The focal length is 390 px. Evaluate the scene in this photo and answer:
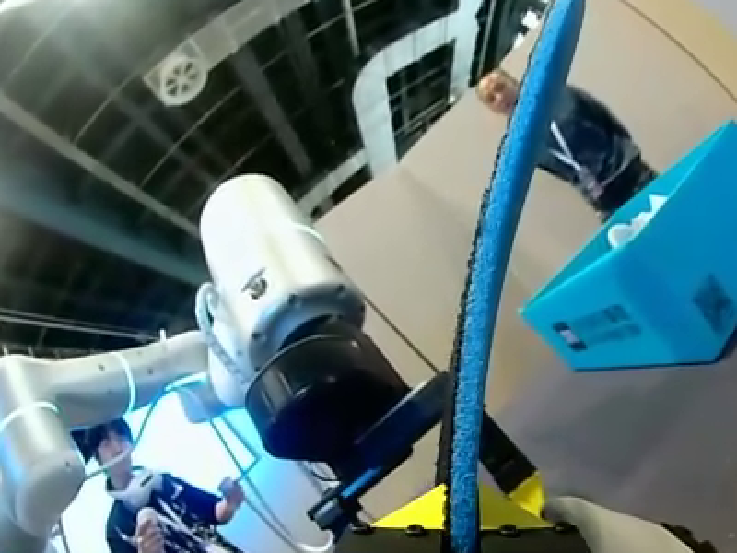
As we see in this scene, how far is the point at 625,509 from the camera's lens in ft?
0.65

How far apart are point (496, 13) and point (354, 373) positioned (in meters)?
6.37

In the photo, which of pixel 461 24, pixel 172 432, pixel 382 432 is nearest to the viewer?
pixel 382 432

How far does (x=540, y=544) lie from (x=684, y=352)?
1.111ft

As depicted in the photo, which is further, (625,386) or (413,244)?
(413,244)

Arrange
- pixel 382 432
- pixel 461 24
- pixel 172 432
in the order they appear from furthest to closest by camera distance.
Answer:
pixel 461 24, pixel 172 432, pixel 382 432

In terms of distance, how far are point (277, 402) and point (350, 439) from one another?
0.177ft

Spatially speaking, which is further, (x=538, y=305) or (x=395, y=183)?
(x=395, y=183)

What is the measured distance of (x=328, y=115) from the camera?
5.42m

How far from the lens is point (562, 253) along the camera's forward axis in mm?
1761

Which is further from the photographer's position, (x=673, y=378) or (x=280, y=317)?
(x=673, y=378)

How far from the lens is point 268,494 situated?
158.3cm

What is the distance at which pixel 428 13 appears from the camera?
454.0 cm

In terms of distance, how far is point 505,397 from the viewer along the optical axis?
1684 millimetres

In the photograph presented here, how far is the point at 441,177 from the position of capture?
203.6 cm

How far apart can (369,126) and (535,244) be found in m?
4.61

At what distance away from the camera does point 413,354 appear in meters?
1.81

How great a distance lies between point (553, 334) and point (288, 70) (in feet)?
16.33

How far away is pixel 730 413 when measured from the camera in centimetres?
17.3

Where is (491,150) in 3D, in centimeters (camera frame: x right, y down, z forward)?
(61.0, -68.9, 191.6)

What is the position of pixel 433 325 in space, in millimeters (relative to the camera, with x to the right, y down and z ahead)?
(313, 234, 1834)

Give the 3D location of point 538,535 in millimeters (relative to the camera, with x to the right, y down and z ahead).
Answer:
(35, 57, 65)

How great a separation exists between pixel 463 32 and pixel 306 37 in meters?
2.38
